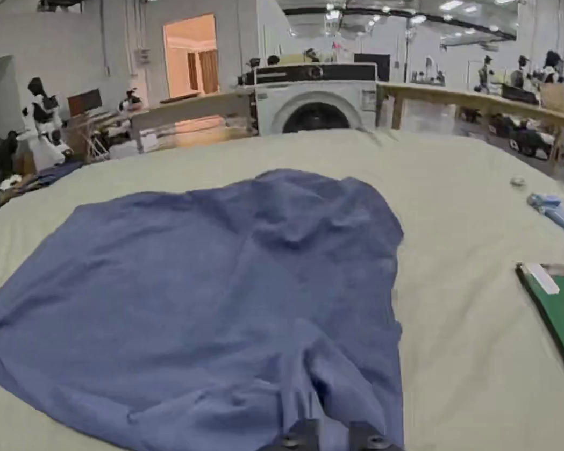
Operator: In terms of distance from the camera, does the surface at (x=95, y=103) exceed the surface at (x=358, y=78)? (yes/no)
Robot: yes
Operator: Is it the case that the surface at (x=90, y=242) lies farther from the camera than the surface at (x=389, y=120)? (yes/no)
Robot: no
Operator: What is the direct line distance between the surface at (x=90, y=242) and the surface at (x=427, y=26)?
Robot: about 26.5 ft
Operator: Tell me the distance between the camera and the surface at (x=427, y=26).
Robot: about 19.2 ft
